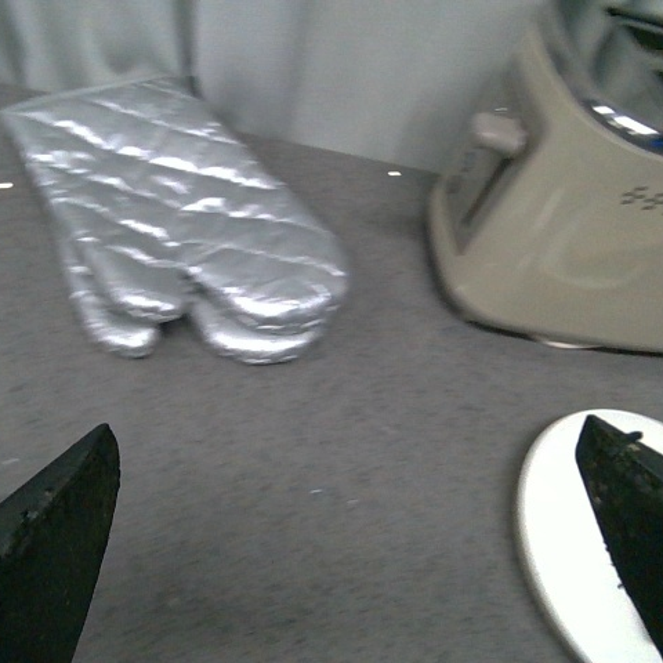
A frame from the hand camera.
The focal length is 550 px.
Question: Where does the toaster sit laterally compared with the fingertips? No need to be exact. Answer in a sentence.
Answer: Measured sideways from the fingers, the position of the toaster is 17 cm to the right.

Question: Robot, how far forward along the tool axis is the toaster from your fingertips? No need to be exact. Answer in a sentence.
Answer: Projected onto the approach axis, the distance from the fingertips to the toaster comes to 24 cm.

